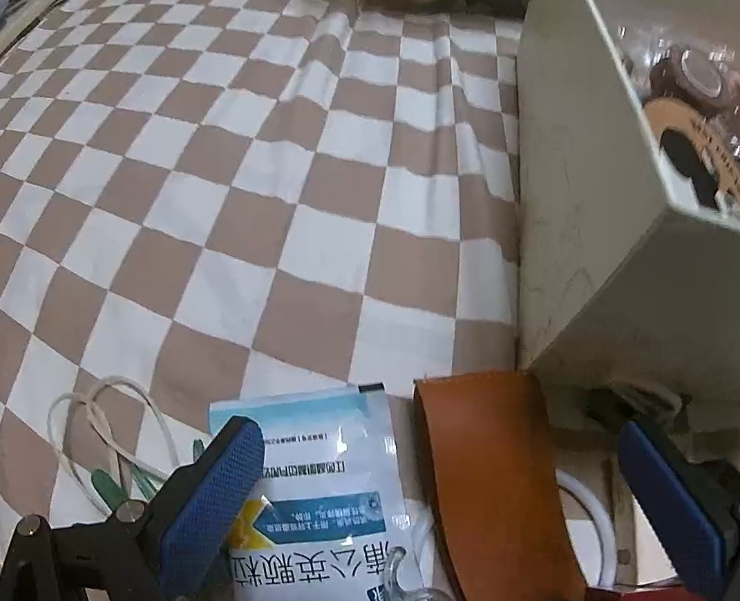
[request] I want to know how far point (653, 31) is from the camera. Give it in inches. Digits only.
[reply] 8.2
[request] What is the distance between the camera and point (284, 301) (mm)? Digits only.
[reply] 173
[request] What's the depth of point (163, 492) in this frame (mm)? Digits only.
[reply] 77
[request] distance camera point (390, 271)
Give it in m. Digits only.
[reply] 0.183
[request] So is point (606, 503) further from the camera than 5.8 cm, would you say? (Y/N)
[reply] Y
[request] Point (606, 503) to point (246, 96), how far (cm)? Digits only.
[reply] 28.9
